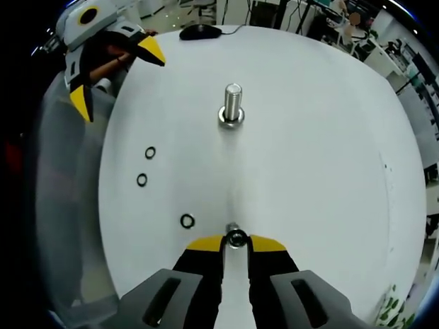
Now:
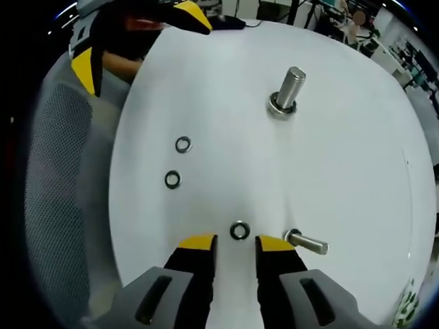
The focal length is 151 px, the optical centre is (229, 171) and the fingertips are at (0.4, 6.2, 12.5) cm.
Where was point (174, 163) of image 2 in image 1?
[144, 167]
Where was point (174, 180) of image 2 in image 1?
[143, 180]
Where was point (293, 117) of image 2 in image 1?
[243, 125]
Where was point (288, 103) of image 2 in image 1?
[234, 115]
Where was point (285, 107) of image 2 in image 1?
[232, 118]
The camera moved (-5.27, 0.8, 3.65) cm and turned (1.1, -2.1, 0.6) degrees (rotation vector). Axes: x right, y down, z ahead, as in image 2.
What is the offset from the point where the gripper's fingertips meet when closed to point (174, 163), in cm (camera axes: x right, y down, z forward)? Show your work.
Match in image 1: (144, 167)
Lens distortion: too large to triangulate
Estimated depth ≈ 15.2 cm
Right of the camera ≈ -5.8 cm
Down from the camera ≈ -0.8 cm
Offset = (right, down, depth) − fingertips = (-5.8, -0.8, 15.2) − (0.4, 6.2, 12.5) = (-6.2, -7.0, 2.7) cm
Between the fingers? no
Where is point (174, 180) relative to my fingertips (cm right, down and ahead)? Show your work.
Match in image 1: (143, 180)
Lens distortion: too large to triangulate
Estimated depth ≈ 14.7 cm
Right of the camera ≈ -5.6 cm
Down from the camera ≈ 1.0 cm
Offset = (right, down, depth) − fingertips = (-5.6, 1.0, 14.7) − (0.4, 6.2, 12.5) = (-6.0, -5.2, 2.2) cm
Between the fingers? no
